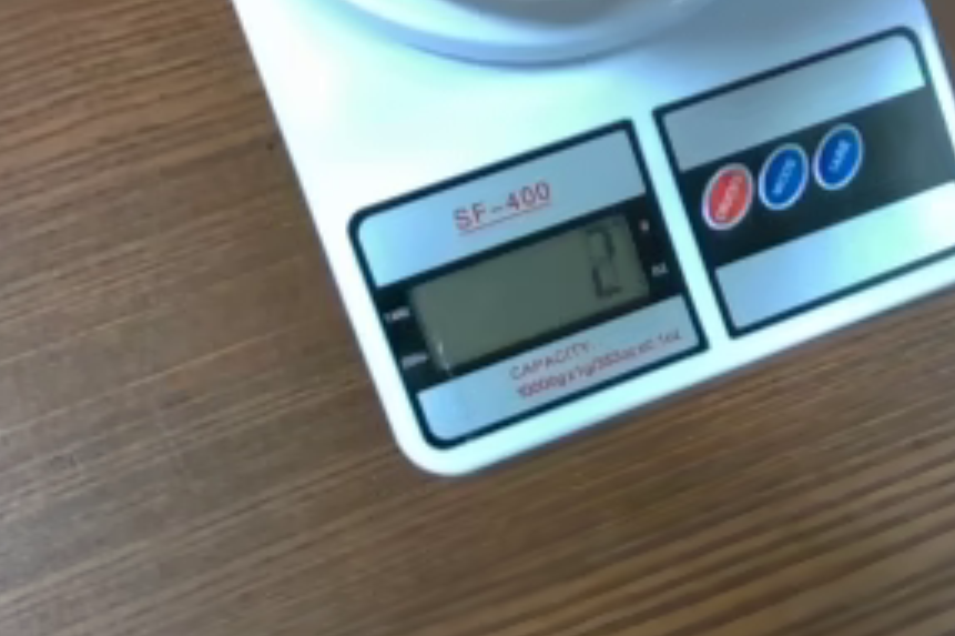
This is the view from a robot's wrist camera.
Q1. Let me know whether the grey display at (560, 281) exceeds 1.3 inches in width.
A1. no

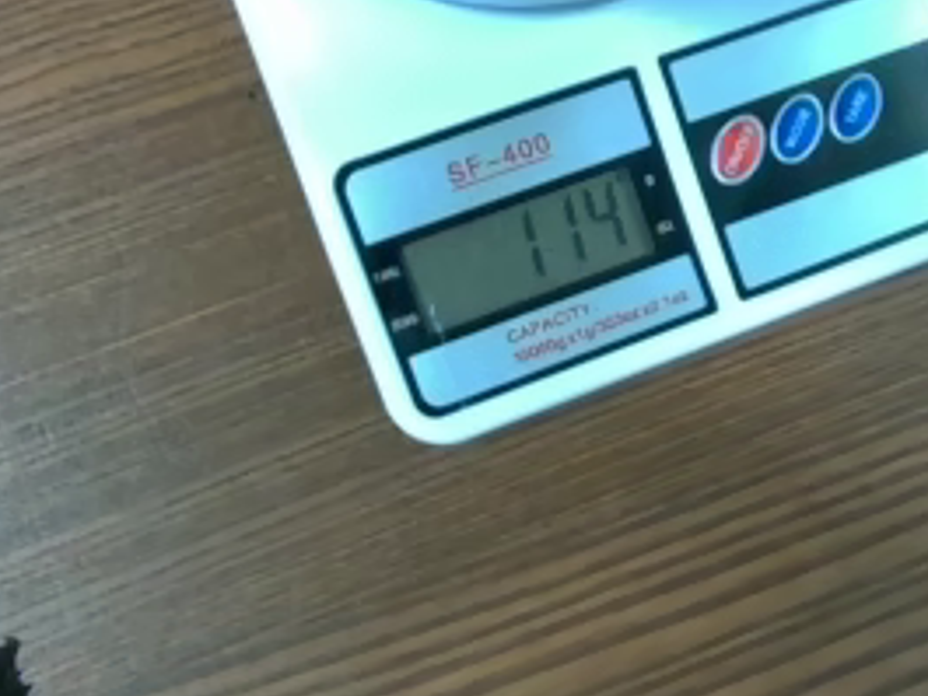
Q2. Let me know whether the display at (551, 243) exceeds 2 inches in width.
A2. no

